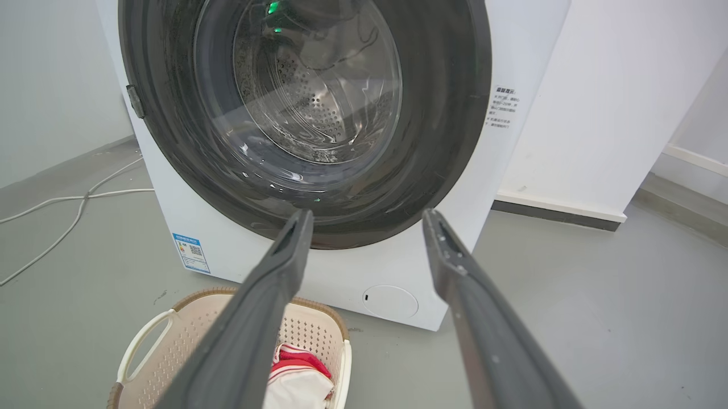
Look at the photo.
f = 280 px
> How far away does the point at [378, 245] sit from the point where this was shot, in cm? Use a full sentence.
From where the picture was taken, the point at [378, 245] is about 50.9 centimetres away.
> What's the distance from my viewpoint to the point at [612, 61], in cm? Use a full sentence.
The point at [612, 61] is at a depth of 79.2 centimetres.
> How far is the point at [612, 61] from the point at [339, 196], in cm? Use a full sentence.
The actual distance between the point at [612, 61] and the point at [339, 196] is close to 94.5 centimetres.
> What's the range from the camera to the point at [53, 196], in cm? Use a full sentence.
The distance from the camera to the point at [53, 196] is 95.3 centimetres.
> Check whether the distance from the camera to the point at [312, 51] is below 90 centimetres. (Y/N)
Y.
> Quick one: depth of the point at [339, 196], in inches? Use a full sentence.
In this image, the depth of the point at [339, 196] is roughly 17.6 inches.
